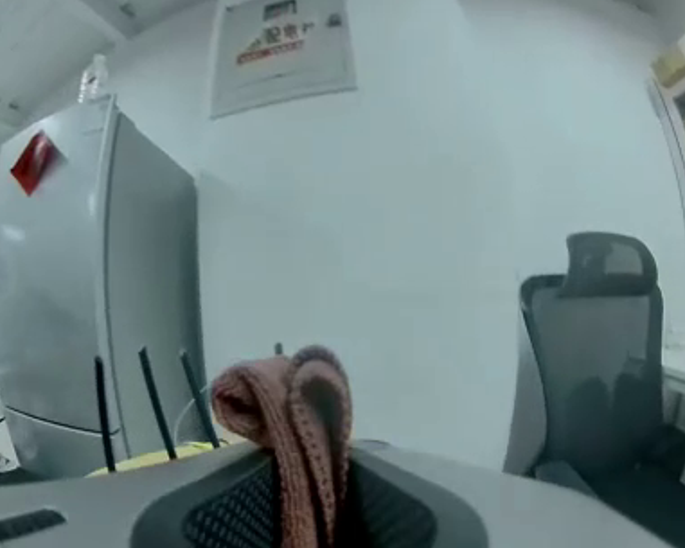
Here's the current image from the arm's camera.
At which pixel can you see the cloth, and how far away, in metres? (297,462), 0.076 metres
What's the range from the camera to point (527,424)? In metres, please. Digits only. 0.610
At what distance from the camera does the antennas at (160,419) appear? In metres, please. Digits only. 0.279
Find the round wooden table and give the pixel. not in frame
